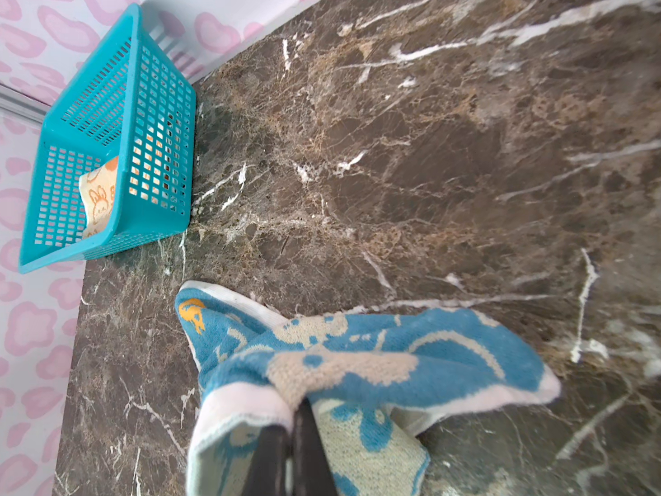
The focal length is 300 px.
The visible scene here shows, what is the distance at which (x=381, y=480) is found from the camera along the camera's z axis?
0.183 meters

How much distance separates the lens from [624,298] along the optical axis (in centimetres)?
17.3

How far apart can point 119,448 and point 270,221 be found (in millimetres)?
366

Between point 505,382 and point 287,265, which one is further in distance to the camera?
point 287,265

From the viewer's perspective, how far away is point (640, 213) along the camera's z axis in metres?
0.174

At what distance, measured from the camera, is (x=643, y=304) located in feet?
0.555

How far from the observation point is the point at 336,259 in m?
0.254

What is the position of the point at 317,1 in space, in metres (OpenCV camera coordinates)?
(-0.015, -0.238, 0.309)

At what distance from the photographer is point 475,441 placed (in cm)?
19.2

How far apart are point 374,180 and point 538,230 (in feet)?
0.354

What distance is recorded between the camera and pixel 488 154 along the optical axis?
0.691 feet

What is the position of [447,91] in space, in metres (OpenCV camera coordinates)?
(0.081, -0.105, 0.230)

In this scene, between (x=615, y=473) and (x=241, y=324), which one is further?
(x=241, y=324)

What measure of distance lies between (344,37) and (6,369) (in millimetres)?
726

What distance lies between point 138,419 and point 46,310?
34.9 cm

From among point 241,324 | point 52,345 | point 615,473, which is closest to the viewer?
point 615,473

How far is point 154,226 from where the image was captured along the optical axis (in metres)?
0.316

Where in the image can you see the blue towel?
(371, 346)
